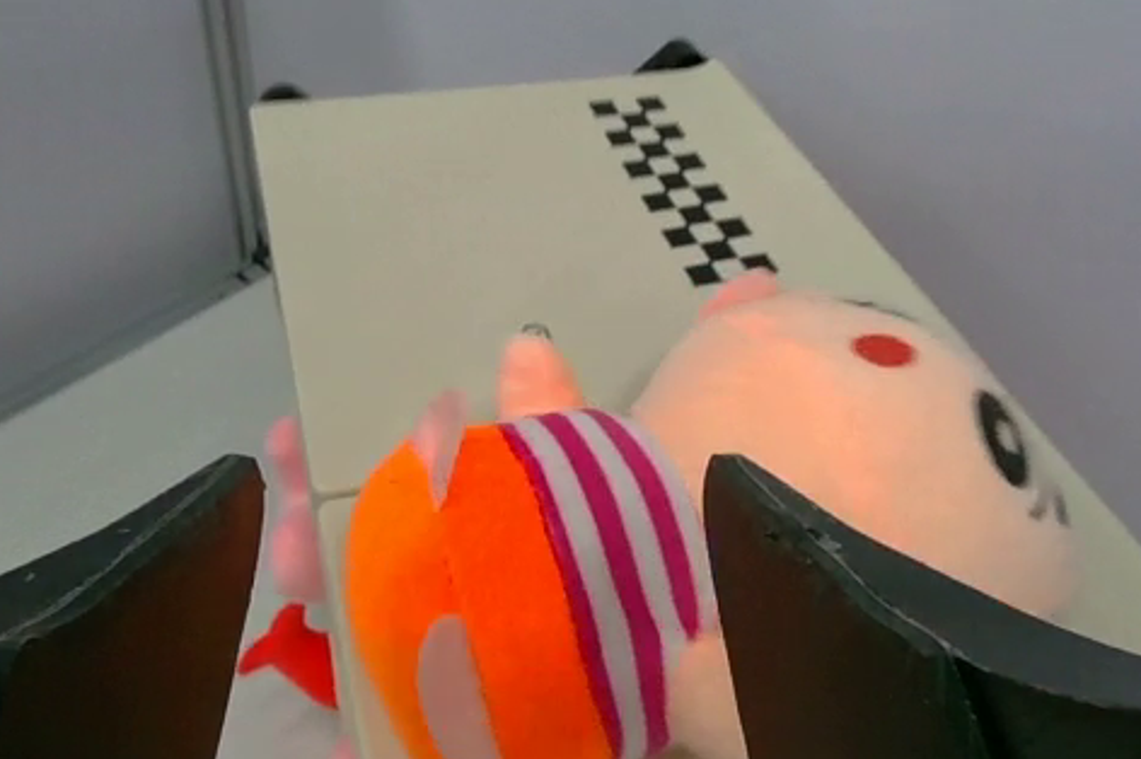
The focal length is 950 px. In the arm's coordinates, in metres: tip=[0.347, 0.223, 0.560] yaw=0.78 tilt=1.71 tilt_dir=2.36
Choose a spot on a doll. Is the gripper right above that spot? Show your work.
Doll: pixel (530, 591)
Going straight down, the gripper lands at: (459, 642)
Gap right in the picture: about 0.013 m
Gap up in the picture: about 0.008 m
Picture right, in the arm's axes = (cos(yaw), sin(yaw)) = (cos(0.78), sin(0.78)) = (0.711, 0.703)
Picture up, in the arm's axes = (-sin(yaw), cos(yaw)) = (-0.703, 0.711)
Move = gap right * picture right + gap up * picture up = 0.013 * (0.711, 0.703) + 0.008 * (-0.703, 0.711) = (0.004, 0.015) m
Target = tip + move = (0.347, 0.223) + (0.004, 0.015) = (0.351, 0.238) m
Distance to move = sqrt(0.004^2 + 0.015^2) = 0.016 m
Lined up (within 0.02 m)? 0.016 < 0.02, so yes
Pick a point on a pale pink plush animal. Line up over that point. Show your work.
Pale pink plush animal: pixel (869, 412)
Going straight down, the gripper lands at: (459, 642)
Gap right in the picture: about 0.083 m
Gap up in the picture: about 0.041 m
Picture right, in the arm's axes = (cos(yaw), sin(yaw)) = (cos(0.78), sin(0.78)) = (0.711, 0.703)
Picture up, in the arm's axes = (-sin(yaw), cos(yaw)) = (-0.703, 0.711)
Move = gap right * picture right + gap up * picture up = 0.083 * (0.711, 0.703) + 0.041 * (-0.703, 0.711) = (0.030, 0.087) m
Target = tip + move = (0.347, 0.223) + (0.030, 0.087) = (0.377, 0.310) m
Distance to move = sqrt(0.030^2 + 0.087^2) = 0.092 m
Lined up to begin with (within 0.02 m)? 0.092 >= 0.02, so no
